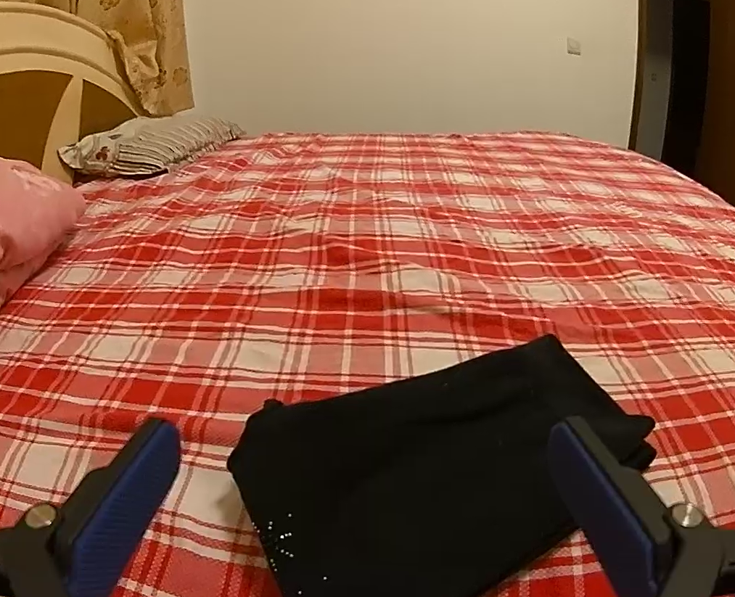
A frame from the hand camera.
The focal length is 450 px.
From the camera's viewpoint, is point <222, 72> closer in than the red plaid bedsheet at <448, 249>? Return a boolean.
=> False
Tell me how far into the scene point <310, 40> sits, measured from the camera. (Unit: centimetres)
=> 201.4 centimetres
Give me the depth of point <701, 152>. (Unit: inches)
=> 94.9 inches
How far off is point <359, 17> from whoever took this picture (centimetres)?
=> 195.4 centimetres
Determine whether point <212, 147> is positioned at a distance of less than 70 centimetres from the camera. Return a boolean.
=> False
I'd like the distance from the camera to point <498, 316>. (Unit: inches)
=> 18.2 inches
